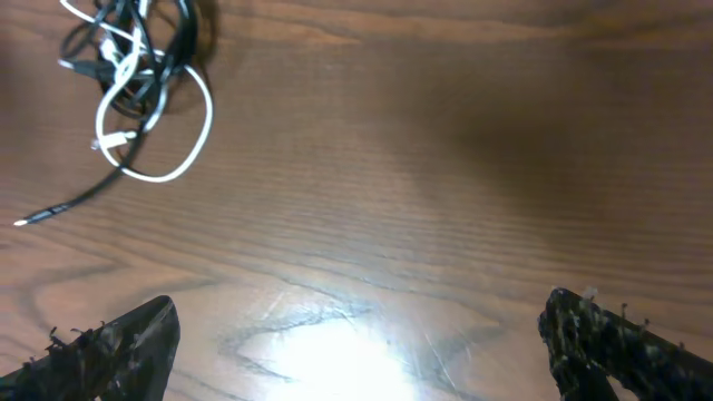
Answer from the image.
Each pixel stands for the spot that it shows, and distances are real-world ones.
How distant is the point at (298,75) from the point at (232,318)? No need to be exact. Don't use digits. Seven inches
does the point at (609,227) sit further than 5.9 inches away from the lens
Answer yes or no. Yes
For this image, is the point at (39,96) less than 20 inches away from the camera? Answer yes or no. Yes
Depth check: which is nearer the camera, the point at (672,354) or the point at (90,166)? The point at (672,354)
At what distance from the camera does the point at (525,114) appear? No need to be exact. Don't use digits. Nine inches
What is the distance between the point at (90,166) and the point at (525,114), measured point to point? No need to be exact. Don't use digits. Thirteen inches
